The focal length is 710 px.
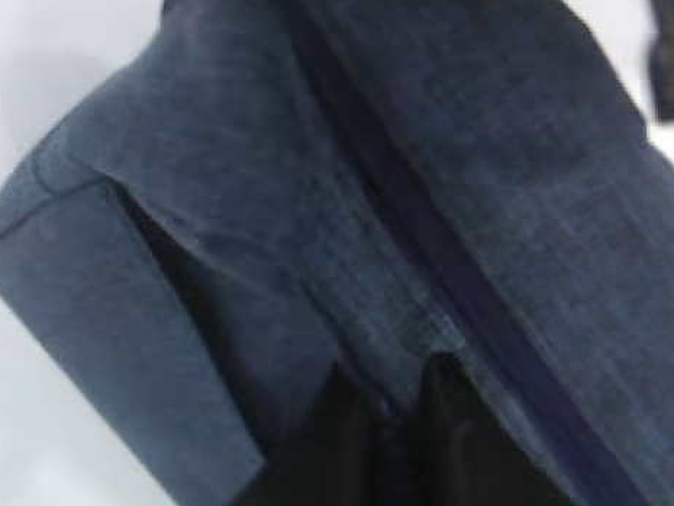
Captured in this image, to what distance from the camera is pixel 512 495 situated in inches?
3.08

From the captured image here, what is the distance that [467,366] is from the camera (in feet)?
0.378

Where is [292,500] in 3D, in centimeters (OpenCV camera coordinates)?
(-0.5, 2.6, 7.8)

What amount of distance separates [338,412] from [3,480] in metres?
0.224

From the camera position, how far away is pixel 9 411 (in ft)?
0.911

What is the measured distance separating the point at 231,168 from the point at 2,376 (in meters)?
0.206

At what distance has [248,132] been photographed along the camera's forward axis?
113mm

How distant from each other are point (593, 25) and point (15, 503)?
34.5 centimetres

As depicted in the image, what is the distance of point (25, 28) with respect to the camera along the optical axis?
0.945ft

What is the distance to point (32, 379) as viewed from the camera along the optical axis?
281 mm

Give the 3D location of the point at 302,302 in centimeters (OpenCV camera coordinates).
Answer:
(-0.5, 0.7, 10.9)

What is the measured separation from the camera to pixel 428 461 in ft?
0.332

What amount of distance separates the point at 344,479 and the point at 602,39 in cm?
35.1

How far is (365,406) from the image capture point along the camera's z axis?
104 millimetres

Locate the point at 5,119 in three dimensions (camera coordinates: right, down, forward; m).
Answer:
(-0.127, -0.052, 0.284)

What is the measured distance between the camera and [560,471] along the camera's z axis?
0.413 feet

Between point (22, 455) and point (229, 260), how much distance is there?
0.209 meters
